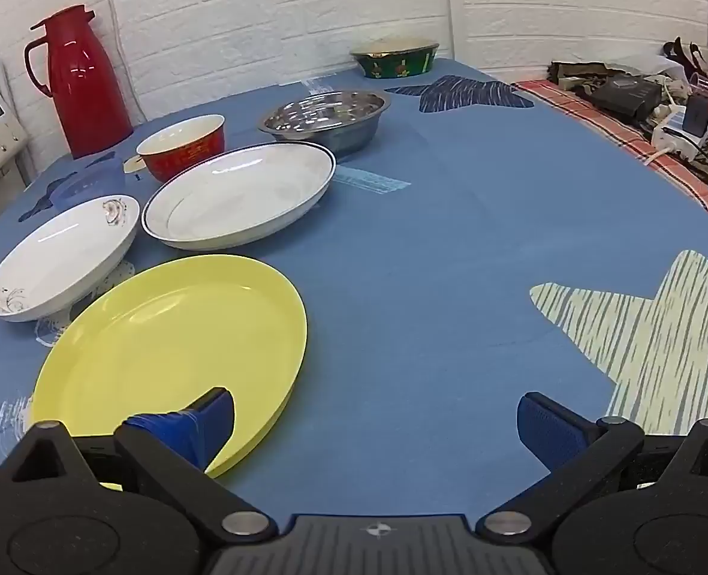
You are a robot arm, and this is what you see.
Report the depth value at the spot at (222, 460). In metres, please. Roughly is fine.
0.18 metres
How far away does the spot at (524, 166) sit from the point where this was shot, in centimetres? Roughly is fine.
38 centimetres
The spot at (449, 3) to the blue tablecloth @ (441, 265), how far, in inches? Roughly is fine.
30 inches
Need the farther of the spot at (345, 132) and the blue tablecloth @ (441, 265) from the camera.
The spot at (345, 132)
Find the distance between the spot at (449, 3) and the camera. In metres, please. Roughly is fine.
0.77 metres
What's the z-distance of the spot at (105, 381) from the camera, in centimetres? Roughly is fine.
25 centimetres
